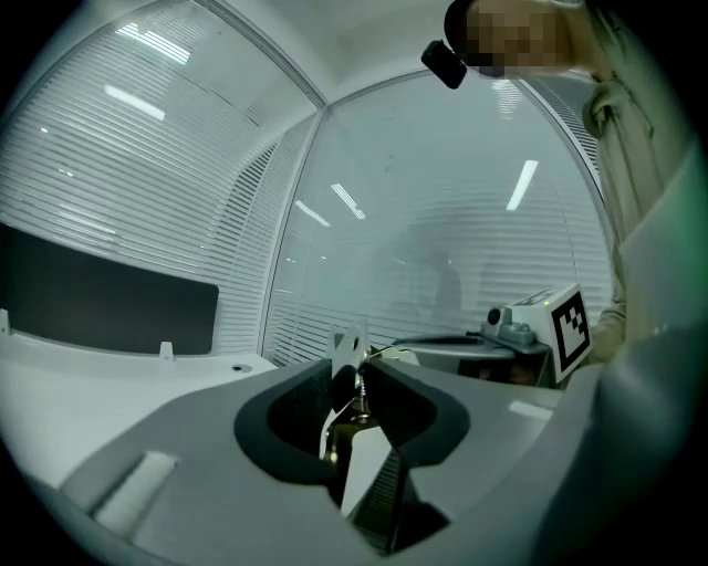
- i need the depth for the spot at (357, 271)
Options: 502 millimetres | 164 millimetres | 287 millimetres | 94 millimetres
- 502 millimetres
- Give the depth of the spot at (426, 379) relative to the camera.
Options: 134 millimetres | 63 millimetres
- 63 millimetres
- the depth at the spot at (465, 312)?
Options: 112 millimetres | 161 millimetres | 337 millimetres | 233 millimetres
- 337 millimetres
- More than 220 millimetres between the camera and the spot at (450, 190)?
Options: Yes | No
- Yes
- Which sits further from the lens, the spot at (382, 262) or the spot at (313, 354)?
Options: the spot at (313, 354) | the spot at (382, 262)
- the spot at (313, 354)
